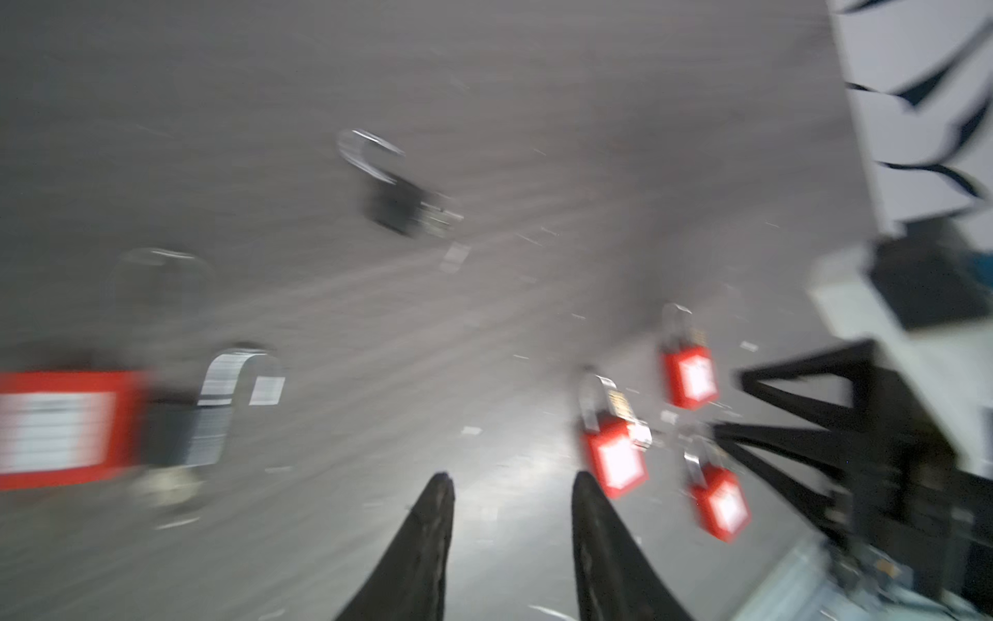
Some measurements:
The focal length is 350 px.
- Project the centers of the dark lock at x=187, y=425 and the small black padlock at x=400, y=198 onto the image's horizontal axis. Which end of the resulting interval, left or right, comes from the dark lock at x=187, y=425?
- Left
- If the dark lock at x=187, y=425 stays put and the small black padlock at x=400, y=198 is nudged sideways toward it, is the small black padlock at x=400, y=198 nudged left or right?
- Left
